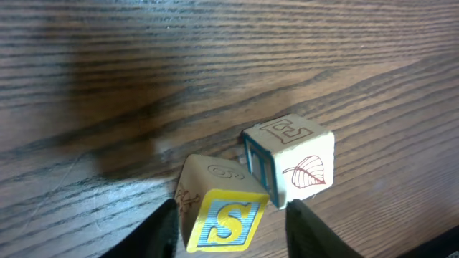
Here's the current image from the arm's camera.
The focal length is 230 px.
To push the leaf drawing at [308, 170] out of the shot without it ever being centred, should the camera turn right or left? Left.
If this photo were rotated 90 degrees clockwise, would the leaf drawing end up nearer the bottom or top? Bottom.
